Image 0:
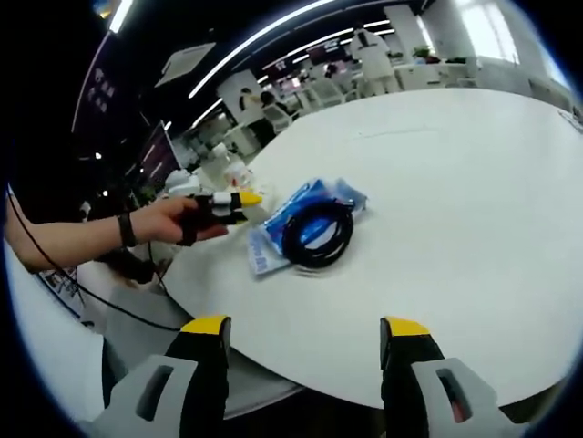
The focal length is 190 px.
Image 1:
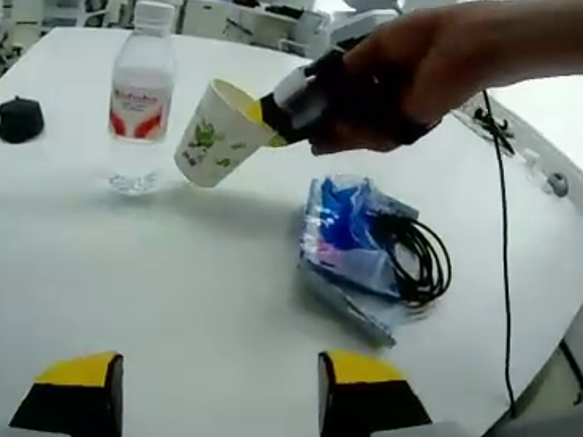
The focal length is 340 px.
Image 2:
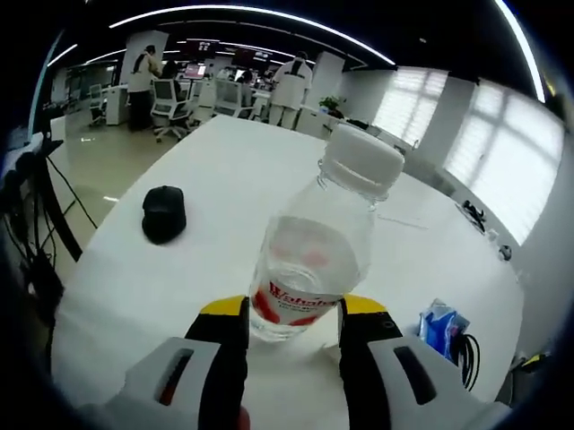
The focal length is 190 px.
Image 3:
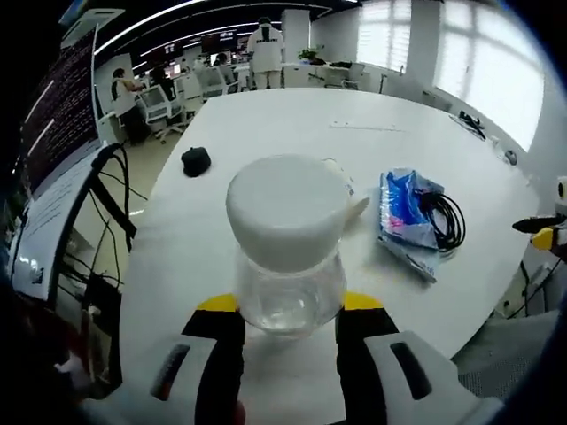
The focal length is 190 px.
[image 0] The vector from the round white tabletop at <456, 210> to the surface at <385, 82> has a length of 2.82 m.
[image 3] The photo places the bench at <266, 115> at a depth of 0.56 m.
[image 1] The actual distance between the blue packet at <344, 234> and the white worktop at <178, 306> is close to 0.16 m.
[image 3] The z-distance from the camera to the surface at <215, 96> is 2.11 m.
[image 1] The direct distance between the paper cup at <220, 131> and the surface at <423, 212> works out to 0.35 m.
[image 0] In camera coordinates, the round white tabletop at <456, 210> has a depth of 0.21 m.
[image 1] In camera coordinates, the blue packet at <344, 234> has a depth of 0.31 m.
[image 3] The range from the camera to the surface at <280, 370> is 0.14 m.
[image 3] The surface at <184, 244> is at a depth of 0.24 m.
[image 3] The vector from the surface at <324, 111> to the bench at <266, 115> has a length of 0.21 m.
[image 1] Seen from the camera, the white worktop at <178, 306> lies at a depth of 0.23 m.
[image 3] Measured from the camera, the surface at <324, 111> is 0.59 m away.
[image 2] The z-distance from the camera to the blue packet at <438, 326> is 0.17 m.
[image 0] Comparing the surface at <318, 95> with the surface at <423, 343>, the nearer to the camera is the surface at <423, 343>.
